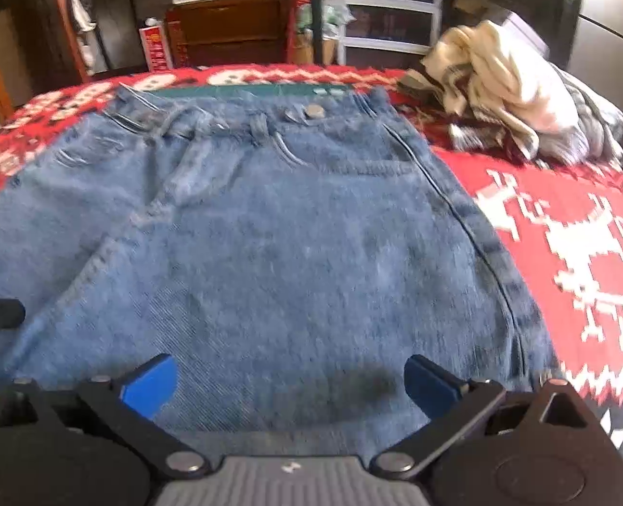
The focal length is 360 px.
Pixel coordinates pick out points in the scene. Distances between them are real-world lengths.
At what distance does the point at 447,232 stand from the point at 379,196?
54mm

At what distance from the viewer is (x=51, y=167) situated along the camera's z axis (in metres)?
0.29

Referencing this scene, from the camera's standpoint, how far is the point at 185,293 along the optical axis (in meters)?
0.18

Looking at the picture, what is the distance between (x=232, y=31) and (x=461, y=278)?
1545mm

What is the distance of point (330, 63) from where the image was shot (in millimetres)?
1505

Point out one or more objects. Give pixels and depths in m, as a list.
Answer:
- green cutting mat [256,91]: 0.390 m

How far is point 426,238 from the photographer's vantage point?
209mm

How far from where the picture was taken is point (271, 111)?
0.32 m

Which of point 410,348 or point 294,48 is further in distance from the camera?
point 294,48

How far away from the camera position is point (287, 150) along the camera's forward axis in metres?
0.27

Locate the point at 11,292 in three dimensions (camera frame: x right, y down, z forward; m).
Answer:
(-0.217, 0.026, 0.191)

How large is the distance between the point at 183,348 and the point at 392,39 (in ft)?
5.42

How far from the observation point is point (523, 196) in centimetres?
25.8

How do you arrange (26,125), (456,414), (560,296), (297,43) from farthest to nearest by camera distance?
(297,43) > (26,125) > (560,296) > (456,414)

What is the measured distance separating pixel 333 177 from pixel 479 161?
0.468 feet

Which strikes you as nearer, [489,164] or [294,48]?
[489,164]

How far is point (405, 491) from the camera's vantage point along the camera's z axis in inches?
1.85

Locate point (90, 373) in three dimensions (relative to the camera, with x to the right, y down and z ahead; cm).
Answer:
(-10.5, 5.7, 14.0)
